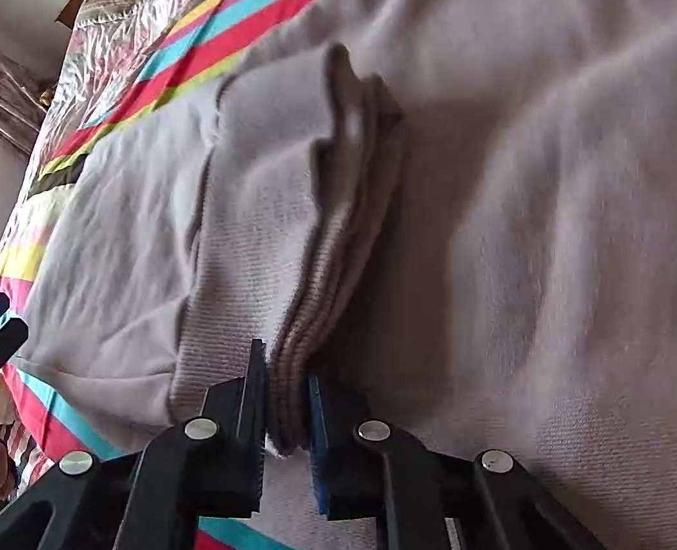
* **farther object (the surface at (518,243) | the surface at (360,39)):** surface at (360,39)
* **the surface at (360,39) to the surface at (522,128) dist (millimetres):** 109
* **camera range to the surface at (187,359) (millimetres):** 133
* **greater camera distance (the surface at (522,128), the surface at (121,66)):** surface at (121,66)
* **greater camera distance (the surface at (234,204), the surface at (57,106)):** surface at (57,106)
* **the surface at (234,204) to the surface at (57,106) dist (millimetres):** 1795
